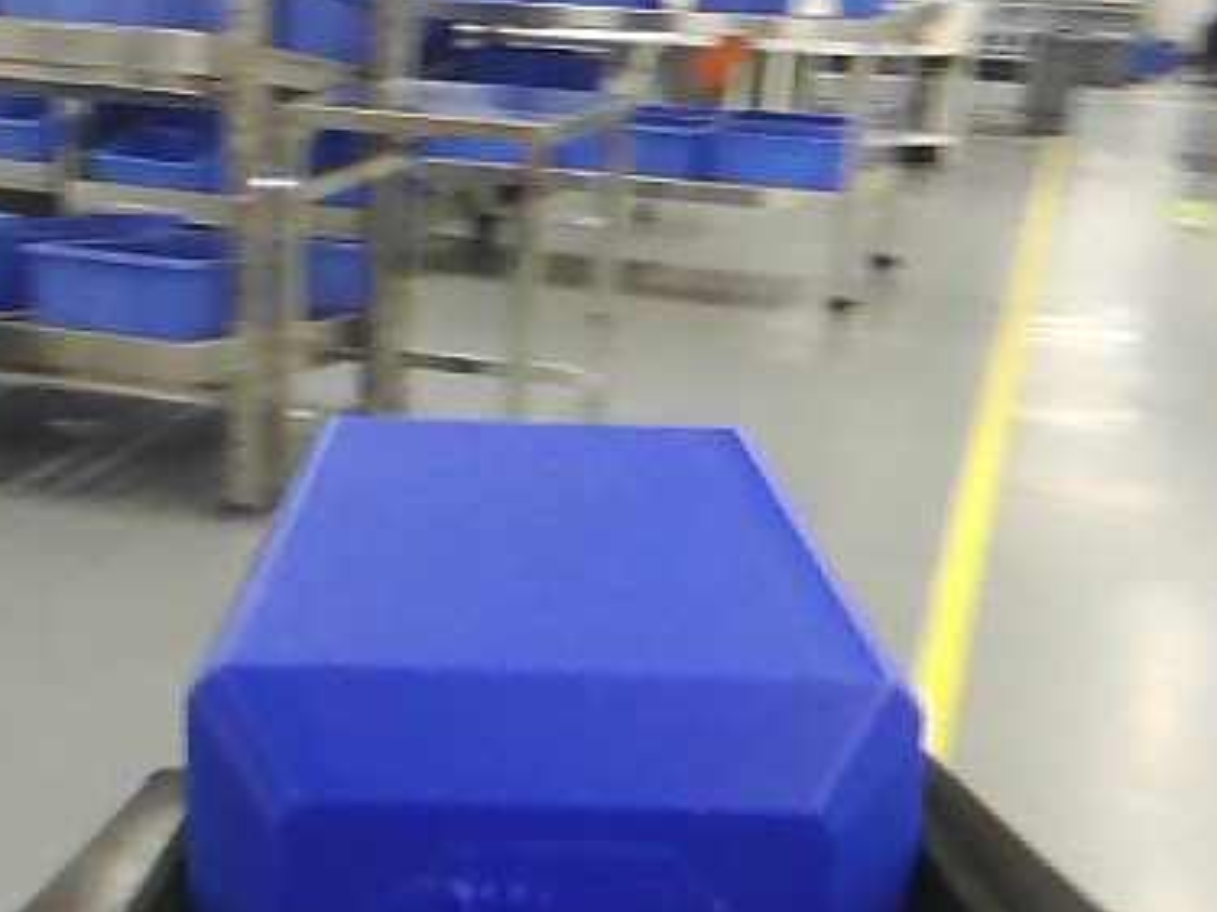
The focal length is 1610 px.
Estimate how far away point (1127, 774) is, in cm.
223.0
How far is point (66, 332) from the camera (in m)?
2.940
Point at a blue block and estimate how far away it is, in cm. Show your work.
Pixel: (543, 709)
Edges: (193, 864), (913, 864)
Apparent span = 913 - 193 = 720 px
Real span ~ 4.6 cm
Distance from the camera = focal length * real span / apparent span = 1610 * 4.6 / 720 = 10.3 cm
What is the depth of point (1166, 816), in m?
2.130
